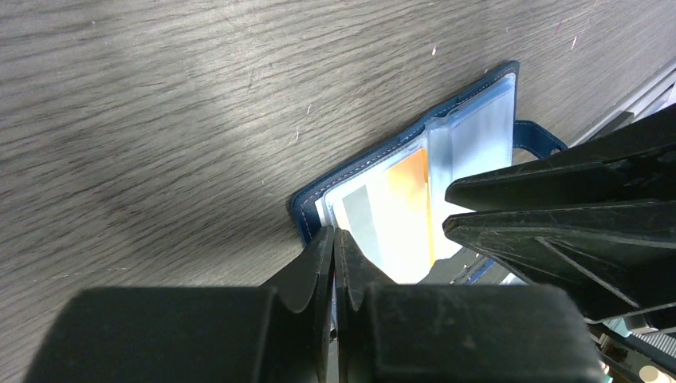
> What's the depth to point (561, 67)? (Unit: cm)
24.6
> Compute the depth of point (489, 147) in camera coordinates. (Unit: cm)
20.0
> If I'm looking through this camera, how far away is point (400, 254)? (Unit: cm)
18.4
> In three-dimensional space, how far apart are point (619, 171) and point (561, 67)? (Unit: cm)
14.1
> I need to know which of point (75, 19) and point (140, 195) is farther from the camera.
point (140, 195)
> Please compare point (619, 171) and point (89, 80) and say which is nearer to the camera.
point (89, 80)
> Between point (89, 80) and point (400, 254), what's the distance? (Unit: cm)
15.1
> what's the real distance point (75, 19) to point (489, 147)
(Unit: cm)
19.3
